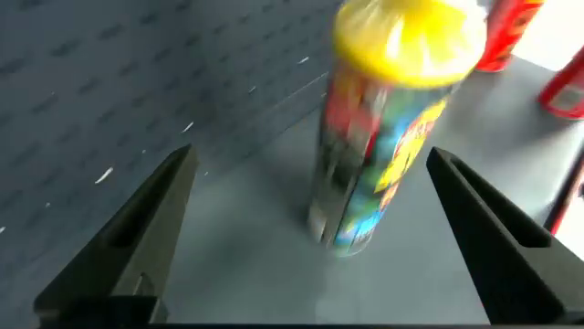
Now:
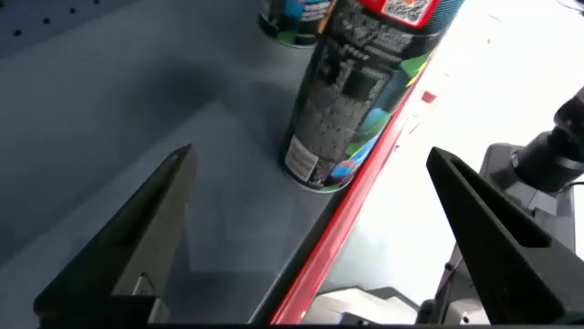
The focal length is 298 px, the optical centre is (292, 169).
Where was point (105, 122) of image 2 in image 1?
[260, 267]
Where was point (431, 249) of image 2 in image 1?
out of view
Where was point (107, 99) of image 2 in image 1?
[261, 241]
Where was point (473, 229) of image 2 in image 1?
on the gripper
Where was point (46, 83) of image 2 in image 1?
[218, 224]
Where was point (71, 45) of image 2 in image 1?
[234, 185]
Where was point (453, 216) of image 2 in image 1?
on the gripper
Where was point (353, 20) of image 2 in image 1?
hidden
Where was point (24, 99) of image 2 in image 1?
[203, 239]
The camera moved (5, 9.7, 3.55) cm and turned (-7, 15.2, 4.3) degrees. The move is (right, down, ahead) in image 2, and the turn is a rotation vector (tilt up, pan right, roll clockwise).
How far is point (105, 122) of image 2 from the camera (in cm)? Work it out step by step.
Same point in image 1: (260, 267)
Lens distortion: small
Corrected for the turn = (260, 267) rotated by (7, -15.2, -4.3) degrees = (185, 238)
Disparity in y = 238 - 122 = 116 px
Pixels from centre = 238 - 169 = 69 px
Depth = (focal length * move down - pixels from centre * move ahead) / disparity = (298 * 9.7 - 69 * 3.55) / 116 = (2890.6 - 244.95) / 116 = 2645.65 / 116 = 22.8 cm
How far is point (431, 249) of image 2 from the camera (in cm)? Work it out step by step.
Same point in image 1: out of view, so can't triangulate
Depth by eye ~ 119.7 cm
